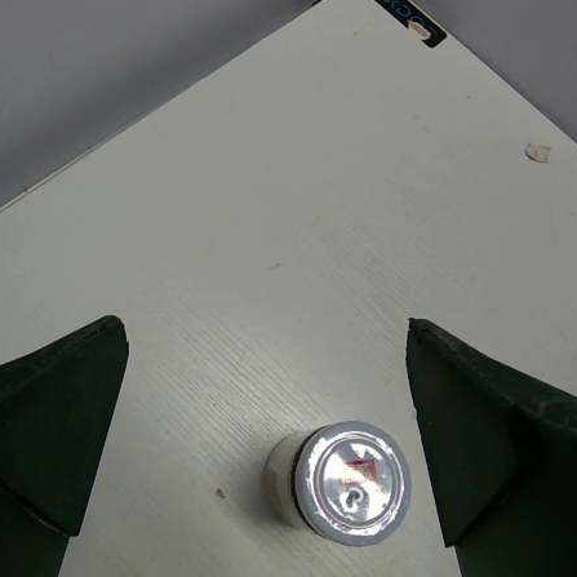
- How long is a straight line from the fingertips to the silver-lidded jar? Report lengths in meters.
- 0.145 meters
